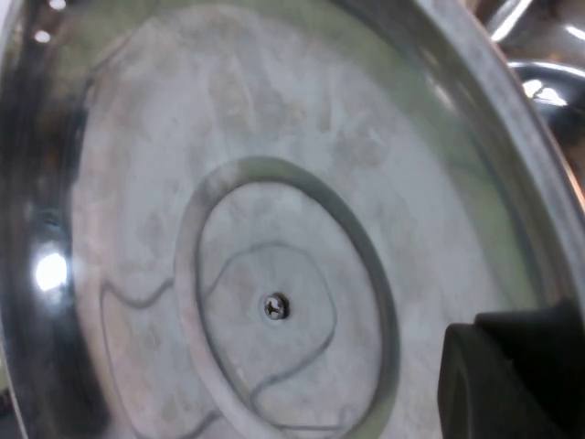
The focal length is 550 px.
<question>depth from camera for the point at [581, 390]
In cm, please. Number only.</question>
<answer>9.3</answer>
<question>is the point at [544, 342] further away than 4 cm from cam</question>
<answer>Yes</answer>
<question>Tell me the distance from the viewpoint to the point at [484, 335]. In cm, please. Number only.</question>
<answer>10.5</answer>
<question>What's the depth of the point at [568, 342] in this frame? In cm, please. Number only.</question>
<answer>10.1</answer>
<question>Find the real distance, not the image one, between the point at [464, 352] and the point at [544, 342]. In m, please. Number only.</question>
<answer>0.019</answer>
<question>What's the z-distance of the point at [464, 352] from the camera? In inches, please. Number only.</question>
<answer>3.8</answer>
